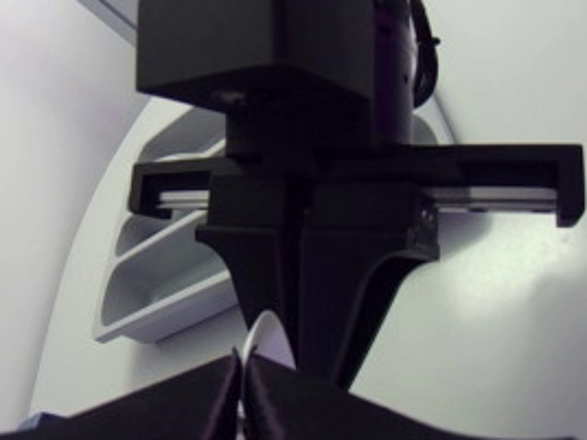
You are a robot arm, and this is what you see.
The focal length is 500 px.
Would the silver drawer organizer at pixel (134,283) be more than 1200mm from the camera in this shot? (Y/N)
N
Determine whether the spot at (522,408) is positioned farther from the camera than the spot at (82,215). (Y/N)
N
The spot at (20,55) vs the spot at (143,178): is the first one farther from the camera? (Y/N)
Y
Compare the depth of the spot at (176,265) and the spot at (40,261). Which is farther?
spot at (40,261)
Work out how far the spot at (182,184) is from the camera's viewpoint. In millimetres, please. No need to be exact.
188
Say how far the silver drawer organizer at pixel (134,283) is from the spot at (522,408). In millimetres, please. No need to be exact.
390
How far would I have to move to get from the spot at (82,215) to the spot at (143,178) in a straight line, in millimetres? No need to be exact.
738
